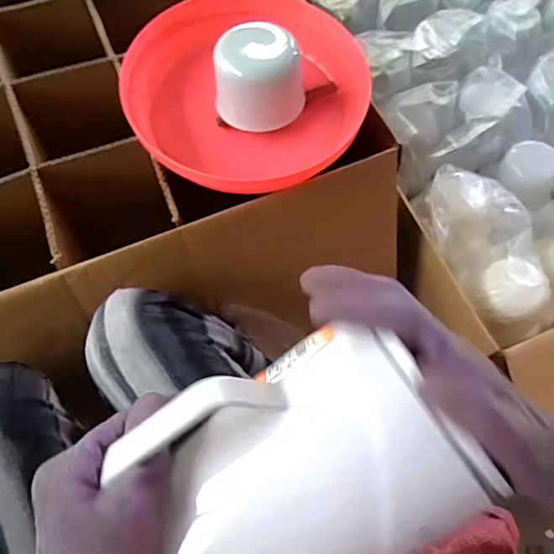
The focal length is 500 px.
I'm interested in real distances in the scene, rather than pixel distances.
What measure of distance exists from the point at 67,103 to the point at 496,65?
2.147 feet

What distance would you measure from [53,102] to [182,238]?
287 mm

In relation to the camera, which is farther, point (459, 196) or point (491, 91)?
point (491, 91)

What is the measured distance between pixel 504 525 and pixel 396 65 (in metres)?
0.618

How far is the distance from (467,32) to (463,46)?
2.0 cm

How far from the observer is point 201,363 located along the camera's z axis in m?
0.390

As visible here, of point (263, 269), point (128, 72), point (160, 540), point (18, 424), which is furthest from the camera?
point (263, 269)

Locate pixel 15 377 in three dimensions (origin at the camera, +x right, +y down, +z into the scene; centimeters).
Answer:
(-19.1, 7.3, 36.6)

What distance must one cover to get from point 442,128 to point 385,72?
0.117m

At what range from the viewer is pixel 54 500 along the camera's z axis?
0.237 meters

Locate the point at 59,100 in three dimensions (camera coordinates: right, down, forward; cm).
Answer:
(-26.3, -21.3, 60.5)

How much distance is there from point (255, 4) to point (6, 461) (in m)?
0.463

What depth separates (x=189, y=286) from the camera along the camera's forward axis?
50.6 centimetres

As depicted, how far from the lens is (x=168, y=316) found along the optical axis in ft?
1.299

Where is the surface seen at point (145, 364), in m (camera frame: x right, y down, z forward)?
(-0.098, 0.066, 0.375)

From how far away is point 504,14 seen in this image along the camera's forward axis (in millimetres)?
802

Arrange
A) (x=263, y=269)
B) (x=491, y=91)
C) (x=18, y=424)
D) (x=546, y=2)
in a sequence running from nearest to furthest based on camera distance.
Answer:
(x=18, y=424) → (x=263, y=269) → (x=491, y=91) → (x=546, y=2)

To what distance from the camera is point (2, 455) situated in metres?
0.333

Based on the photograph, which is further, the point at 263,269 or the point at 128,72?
the point at 263,269

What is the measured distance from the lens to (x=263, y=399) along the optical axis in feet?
0.849

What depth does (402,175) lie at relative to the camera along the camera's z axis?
73.2 cm

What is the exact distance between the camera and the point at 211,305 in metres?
0.525

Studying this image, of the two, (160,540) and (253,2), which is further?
(253,2)
